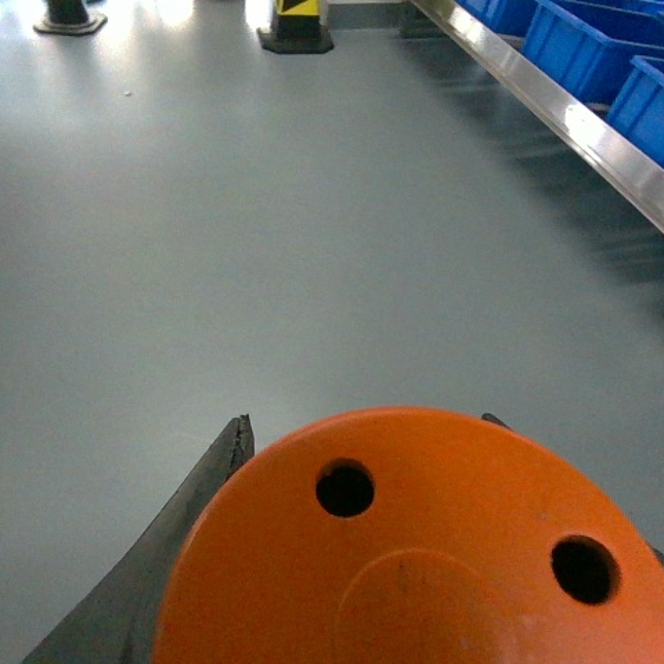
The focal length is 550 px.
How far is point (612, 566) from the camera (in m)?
0.063
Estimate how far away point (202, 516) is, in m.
0.068
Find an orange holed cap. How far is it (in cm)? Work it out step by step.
Position in the image: (425, 547)
Opposite edges: (190, 535), (638, 535)
Apparent size = 638 − 190 = 448 px
Physical size ≈ 5.3 cm
Distance = focal length × physical size / apparent size = 550 × 5.3 / 448 = 6.5 cm
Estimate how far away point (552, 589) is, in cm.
6.2
